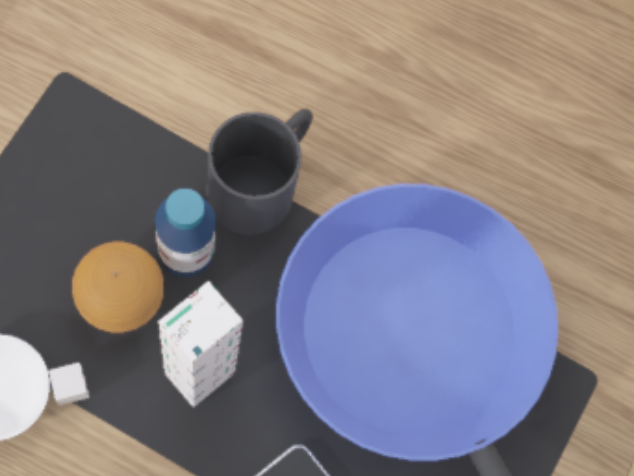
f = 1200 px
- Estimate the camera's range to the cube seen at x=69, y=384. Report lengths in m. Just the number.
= 0.984
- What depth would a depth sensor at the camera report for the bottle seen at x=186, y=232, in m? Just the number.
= 0.956
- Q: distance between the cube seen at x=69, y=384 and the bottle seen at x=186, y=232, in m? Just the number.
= 0.163
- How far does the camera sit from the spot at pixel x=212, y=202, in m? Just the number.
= 1.042
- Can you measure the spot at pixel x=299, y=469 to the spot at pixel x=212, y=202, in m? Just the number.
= 0.241
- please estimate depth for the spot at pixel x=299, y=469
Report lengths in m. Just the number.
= 0.998
